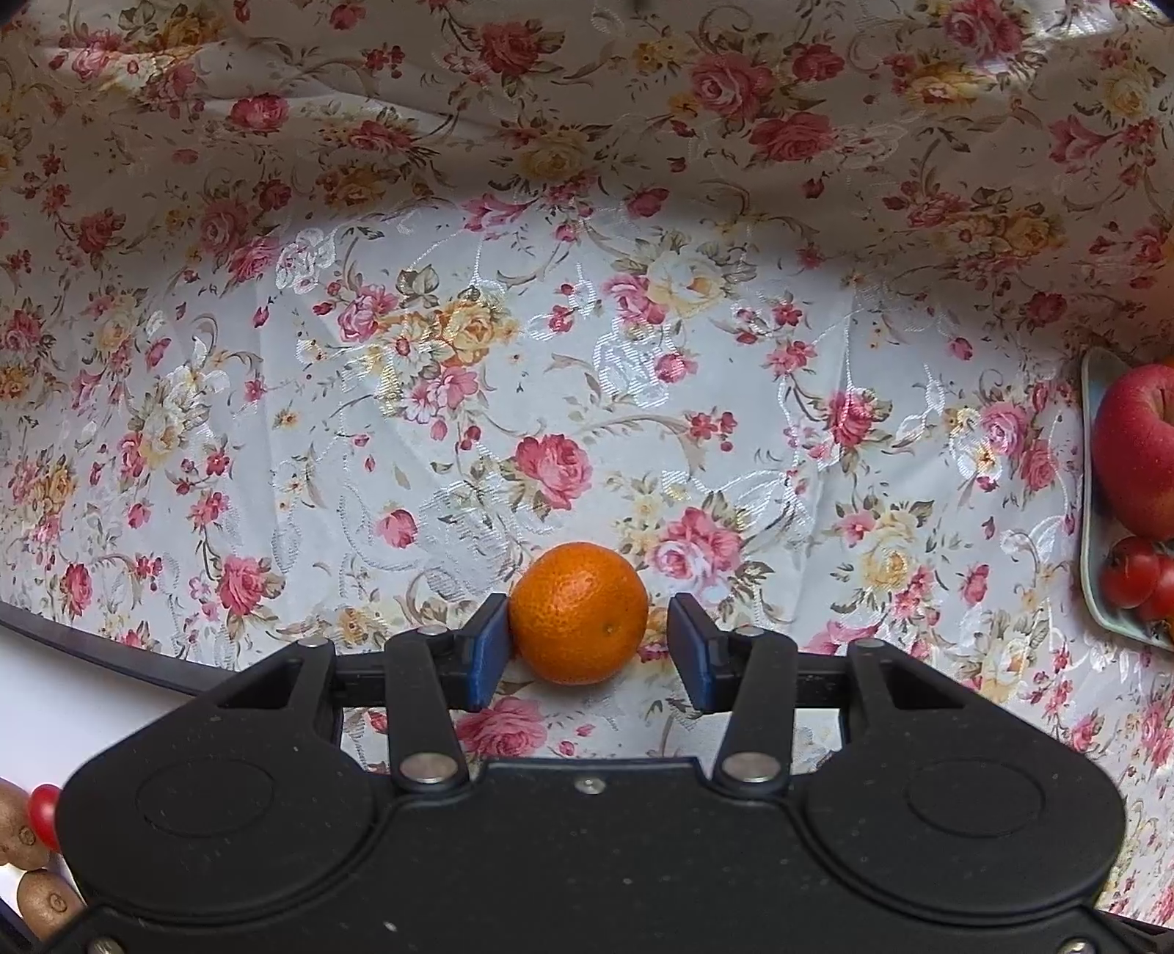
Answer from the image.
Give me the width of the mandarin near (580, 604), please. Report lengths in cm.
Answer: 4
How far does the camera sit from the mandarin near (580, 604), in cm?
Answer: 14
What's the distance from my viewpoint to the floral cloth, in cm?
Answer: 19
